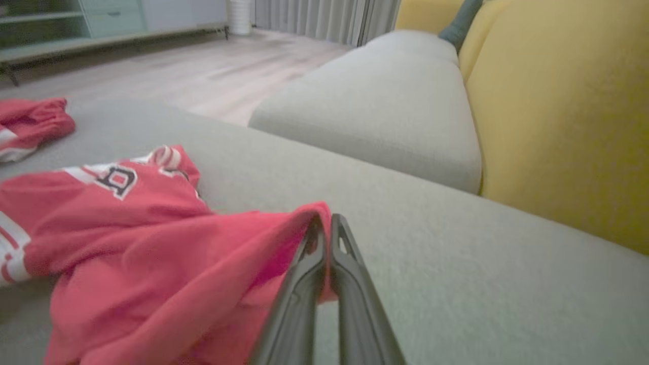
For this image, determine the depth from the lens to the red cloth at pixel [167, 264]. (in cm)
14.7 cm.

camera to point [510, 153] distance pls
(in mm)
471 mm.

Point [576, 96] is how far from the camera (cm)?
34.3 cm.

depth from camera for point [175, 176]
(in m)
0.191 m.

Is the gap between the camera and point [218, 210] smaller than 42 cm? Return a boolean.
True

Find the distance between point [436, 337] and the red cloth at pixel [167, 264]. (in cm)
19.2 cm.

